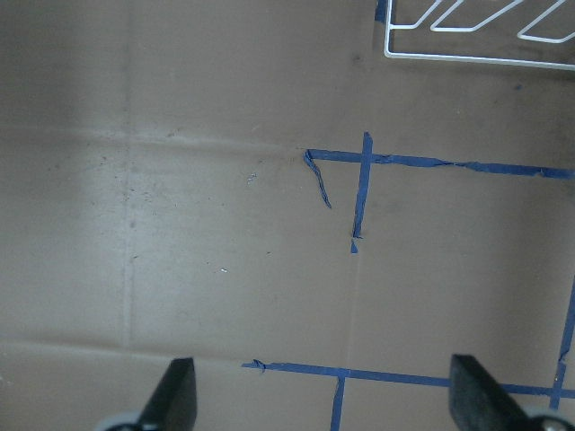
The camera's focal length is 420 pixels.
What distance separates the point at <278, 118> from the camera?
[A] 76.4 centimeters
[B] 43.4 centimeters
B
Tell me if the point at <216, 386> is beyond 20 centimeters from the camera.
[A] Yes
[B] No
A
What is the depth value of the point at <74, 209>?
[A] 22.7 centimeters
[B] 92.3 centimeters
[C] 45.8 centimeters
C
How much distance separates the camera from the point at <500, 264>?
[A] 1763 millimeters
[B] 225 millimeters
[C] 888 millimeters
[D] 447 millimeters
D
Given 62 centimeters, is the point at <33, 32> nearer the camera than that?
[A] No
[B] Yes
B
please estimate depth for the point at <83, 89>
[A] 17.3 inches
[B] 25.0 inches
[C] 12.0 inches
A
